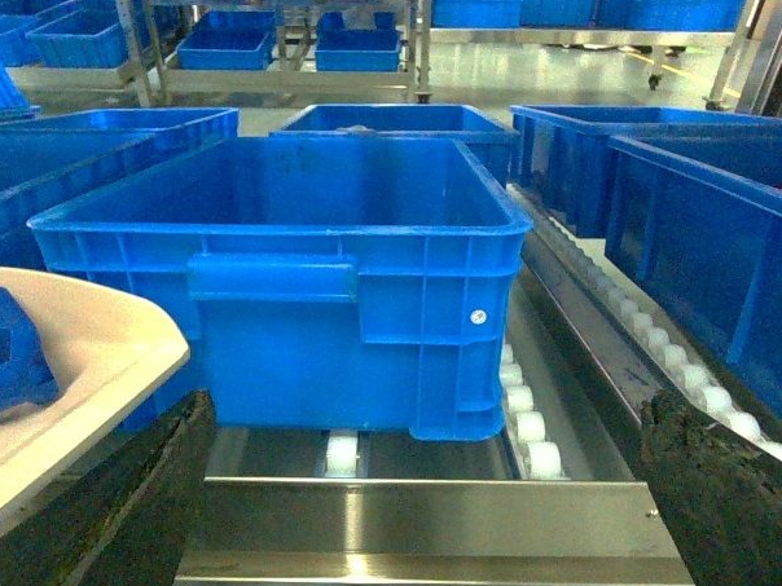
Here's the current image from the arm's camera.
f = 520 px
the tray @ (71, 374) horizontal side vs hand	Left
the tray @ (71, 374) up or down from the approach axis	Down
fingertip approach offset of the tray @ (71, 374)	0.173 m
